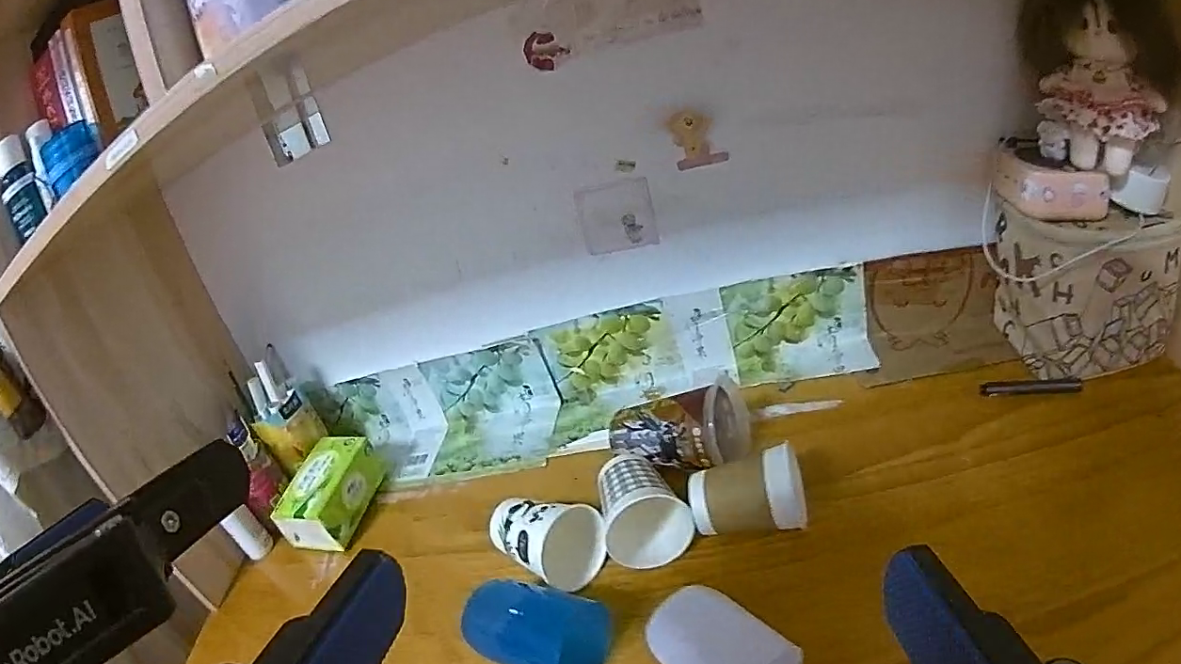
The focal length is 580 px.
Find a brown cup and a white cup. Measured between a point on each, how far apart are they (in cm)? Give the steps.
Brown cup: pixel (747, 488), depth ≈ 41.6 cm
White cup: pixel (721, 653), depth ≈ 31.6 cm
Gap in the image plane ≈ 8.7 cm
Depth gap = 41.6 - 31.6 = 10.0 cm
Distance = √(gap in the image plane² + depth gap²) = √(8.7² + 10.0²) = 13.3 cm
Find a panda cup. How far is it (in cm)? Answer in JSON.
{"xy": [550, 542], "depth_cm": 41.4}
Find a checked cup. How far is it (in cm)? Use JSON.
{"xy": [644, 512], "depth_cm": 42.2}
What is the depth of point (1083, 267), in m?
0.390
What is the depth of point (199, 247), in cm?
55.5
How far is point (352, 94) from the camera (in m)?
0.466
